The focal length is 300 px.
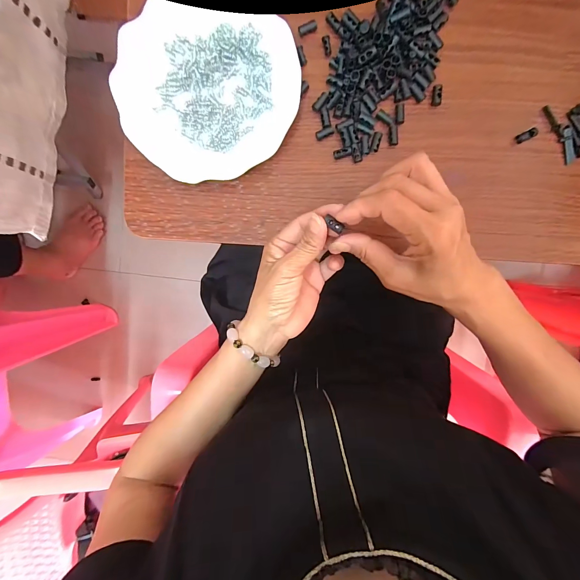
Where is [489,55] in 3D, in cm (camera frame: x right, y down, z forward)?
(20.8, -24.5, 31.2)

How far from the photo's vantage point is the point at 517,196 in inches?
12.49

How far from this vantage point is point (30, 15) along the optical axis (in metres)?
0.391

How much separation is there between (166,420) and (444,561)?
0.248 meters

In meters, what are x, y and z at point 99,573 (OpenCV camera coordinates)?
(-0.125, 0.186, 0.196)

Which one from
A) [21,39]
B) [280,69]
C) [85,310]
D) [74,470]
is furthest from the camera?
[85,310]

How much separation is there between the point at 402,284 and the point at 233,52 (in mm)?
286

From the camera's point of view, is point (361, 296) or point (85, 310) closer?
point (361, 296)

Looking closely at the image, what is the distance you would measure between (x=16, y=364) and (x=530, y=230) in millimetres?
881

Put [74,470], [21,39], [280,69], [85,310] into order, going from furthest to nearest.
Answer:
1. [85,310]
2. [74,470]
3. [21,39]
4. [280,69]

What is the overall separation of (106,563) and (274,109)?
0.395 meters

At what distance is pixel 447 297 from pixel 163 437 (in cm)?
28.8

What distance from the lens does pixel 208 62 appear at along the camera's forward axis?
304mm

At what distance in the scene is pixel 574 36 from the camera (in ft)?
0.994

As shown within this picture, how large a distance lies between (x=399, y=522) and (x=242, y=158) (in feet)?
1.036

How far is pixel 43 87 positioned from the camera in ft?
1.382

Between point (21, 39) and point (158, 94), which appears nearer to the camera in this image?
point (158, 94)

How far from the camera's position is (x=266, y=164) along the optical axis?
0.329 metres

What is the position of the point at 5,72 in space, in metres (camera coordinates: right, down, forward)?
(-0.352, -0.269, 0.369)

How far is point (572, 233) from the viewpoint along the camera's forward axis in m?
0.317

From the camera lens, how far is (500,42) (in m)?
0.308

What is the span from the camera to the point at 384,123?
31.2 cm
